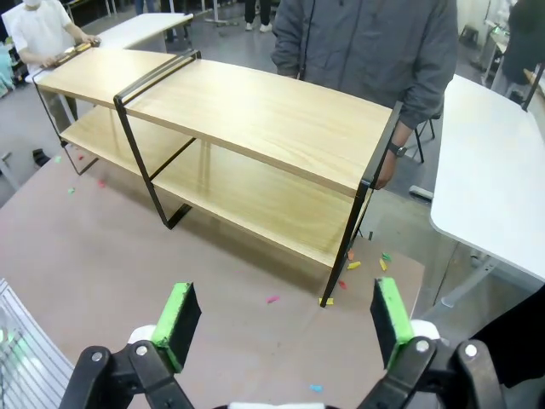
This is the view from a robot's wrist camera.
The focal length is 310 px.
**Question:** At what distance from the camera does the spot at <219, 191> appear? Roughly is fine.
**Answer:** 23 inches

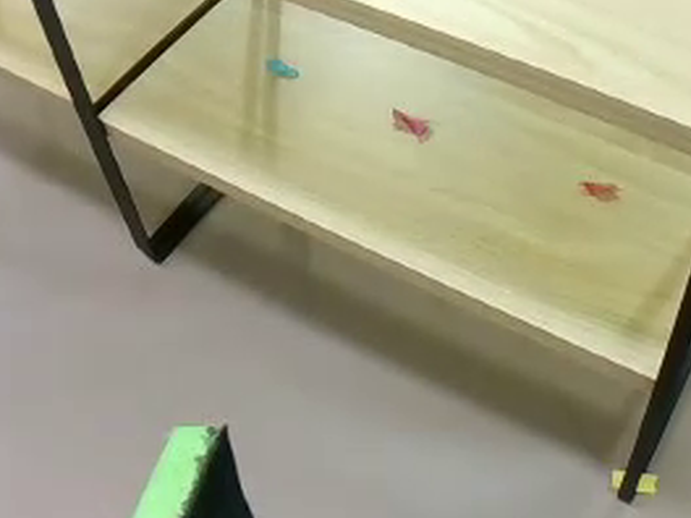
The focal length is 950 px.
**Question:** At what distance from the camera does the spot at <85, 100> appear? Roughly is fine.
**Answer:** 24 inches

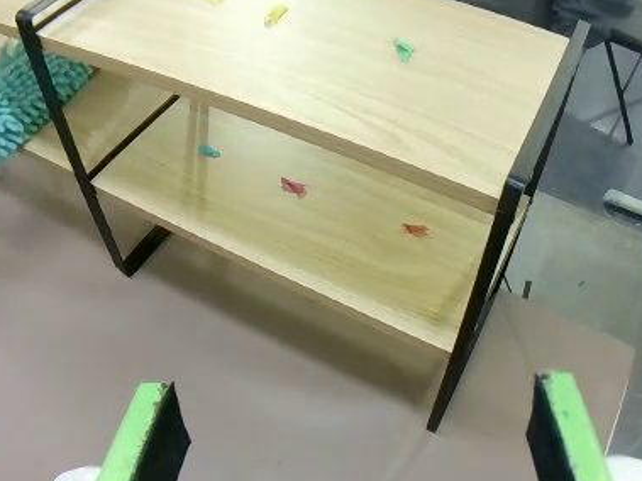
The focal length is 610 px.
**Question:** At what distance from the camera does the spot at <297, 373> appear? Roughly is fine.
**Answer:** 25 inches

